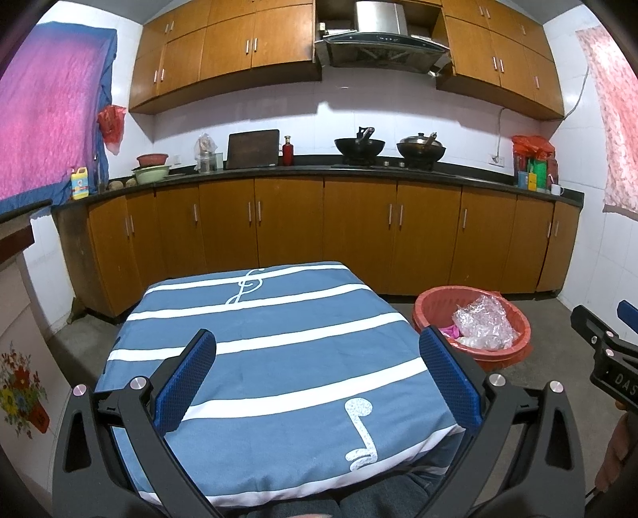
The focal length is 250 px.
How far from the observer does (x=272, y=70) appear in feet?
4.133

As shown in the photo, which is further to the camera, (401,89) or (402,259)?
(401,89)

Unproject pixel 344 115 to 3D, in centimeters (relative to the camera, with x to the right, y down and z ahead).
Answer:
(19.1, -104.9, 157.9)

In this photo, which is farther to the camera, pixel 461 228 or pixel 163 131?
pixel 163 131

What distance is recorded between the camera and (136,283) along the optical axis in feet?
4.085

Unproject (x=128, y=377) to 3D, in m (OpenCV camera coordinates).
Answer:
(-0.293, 0.184, 0.261)

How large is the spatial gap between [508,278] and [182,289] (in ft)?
5.736

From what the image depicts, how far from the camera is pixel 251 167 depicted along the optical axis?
1.709m

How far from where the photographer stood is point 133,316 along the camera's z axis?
412 millimetres

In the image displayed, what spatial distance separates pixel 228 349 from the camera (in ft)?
1.184

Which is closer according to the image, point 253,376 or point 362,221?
point 253,376

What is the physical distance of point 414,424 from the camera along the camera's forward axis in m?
0.228

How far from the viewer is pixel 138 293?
126.1cm

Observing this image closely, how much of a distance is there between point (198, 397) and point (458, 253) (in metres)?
1.411

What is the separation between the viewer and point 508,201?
110.4 centimetres

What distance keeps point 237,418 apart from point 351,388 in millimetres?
152

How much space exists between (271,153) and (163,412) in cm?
185.5

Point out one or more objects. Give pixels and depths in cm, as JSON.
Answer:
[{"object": "chopping board", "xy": [253, 148], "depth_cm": 168.5}, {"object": "black counter", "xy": [359, 169], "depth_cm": 117.1}]
